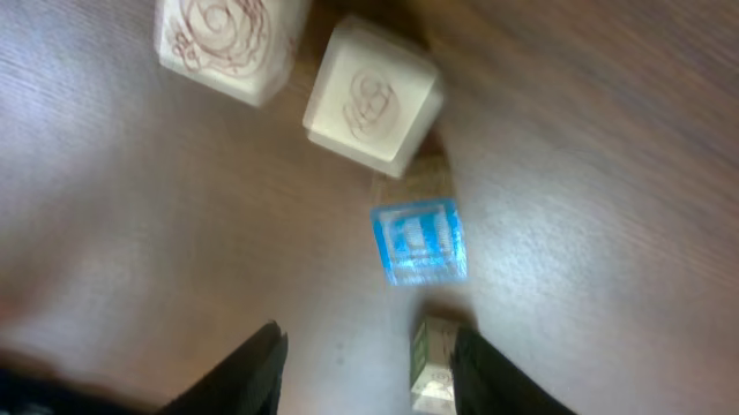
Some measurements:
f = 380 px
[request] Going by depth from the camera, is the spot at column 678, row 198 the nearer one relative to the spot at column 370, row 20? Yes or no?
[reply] No.
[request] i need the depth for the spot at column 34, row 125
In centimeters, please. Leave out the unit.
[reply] 15.3
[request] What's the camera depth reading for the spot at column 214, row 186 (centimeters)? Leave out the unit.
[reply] 16.1
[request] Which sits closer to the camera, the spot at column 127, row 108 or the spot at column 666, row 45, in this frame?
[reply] spot at column 666, row 45
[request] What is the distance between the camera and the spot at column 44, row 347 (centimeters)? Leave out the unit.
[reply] 25.0
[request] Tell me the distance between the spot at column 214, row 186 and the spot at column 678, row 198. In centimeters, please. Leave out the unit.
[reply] 18.6
